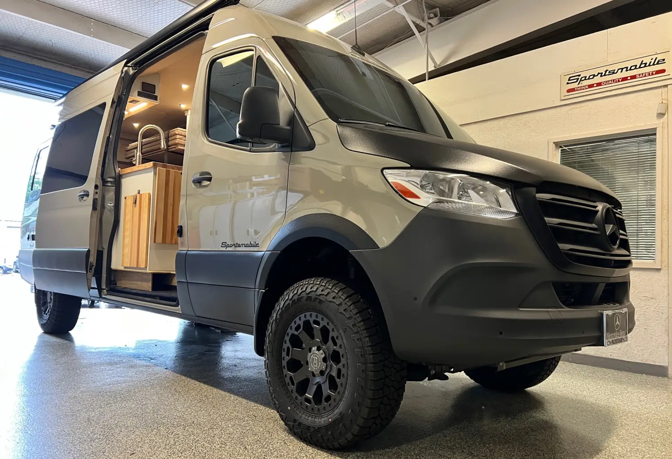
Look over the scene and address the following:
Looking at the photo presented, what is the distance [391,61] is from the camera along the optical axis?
7102 mm

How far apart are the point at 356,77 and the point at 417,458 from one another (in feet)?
6.43

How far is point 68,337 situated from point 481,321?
4.41 metres

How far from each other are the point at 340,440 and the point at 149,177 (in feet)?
9.14

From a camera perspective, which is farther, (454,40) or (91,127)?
(454,40)

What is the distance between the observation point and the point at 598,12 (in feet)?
16.4

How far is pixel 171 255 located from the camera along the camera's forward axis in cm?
394

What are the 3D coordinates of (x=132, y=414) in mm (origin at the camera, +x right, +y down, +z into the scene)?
(-1039, 942, 2430)

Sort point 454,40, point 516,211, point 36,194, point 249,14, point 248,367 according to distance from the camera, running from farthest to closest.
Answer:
point 454,40, point 36,194, point 248,367, point 249,14, point 516,211

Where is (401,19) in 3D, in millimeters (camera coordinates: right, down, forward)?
(927, -2977, 6754)

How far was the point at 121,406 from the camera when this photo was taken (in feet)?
8.34

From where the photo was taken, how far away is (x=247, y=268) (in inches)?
97.0

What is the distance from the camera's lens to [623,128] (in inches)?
165

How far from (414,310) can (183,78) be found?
3.71 metres

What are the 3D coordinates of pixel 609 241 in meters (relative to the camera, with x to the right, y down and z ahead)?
(1.18, 0.05, 2.05)

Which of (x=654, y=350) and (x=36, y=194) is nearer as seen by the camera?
(x=654, y=350)

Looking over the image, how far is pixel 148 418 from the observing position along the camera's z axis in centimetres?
237

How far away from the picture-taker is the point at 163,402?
2631 millimetres

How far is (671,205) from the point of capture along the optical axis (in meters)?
3.91

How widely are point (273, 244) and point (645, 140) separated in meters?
3.66

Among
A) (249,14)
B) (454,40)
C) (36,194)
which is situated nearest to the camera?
(249,14)

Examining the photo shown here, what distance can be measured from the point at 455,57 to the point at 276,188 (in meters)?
4.77

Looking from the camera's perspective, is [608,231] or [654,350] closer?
[608,231]
